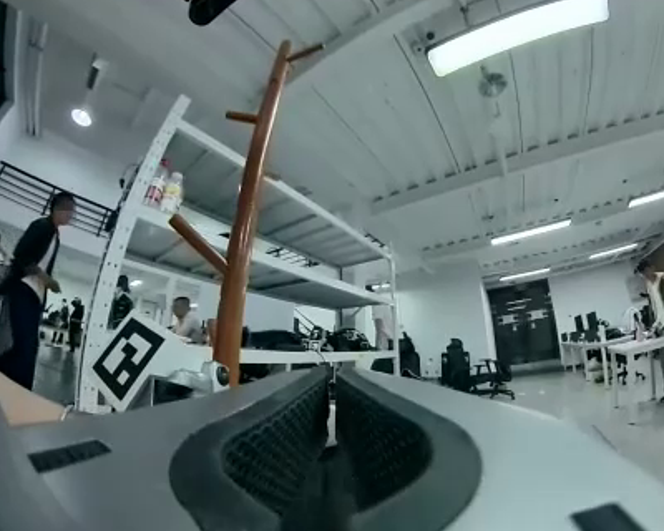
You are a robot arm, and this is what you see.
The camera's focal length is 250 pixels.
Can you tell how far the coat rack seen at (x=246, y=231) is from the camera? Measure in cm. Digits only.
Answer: 31.2
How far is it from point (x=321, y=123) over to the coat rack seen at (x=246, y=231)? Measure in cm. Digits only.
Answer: 214.8
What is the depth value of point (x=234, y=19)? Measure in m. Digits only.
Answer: 1.141
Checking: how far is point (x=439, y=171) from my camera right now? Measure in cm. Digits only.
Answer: 262.7
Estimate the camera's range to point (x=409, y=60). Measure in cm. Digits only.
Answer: 143.5
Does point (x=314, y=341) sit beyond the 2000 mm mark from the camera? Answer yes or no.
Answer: no
